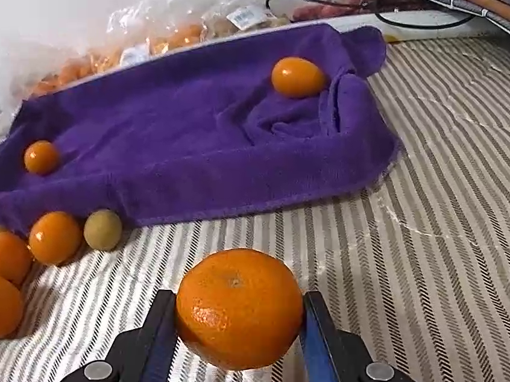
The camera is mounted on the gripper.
From the viewpoint of someone standing in front of the camera but facing away from the lens, on which side, left or right, does the small yellow-green fruit @ 102,229 sit relative to the orange @ 239,311? left
If the robot grabbed at the view's centre and missed the small yellow-green fruit @ 102,229, which way should the next attempt move, right or left? left
If this photo were flipped upside down, would the orange @ 239,311 appear below the small yellow-green fruit @ 102,229? no
If the gripper traveled in a straight line from the camera to each object, which trip would be shorter, the small yellow-green fruit @ 102,229 or the orange @ 239,311? the orange
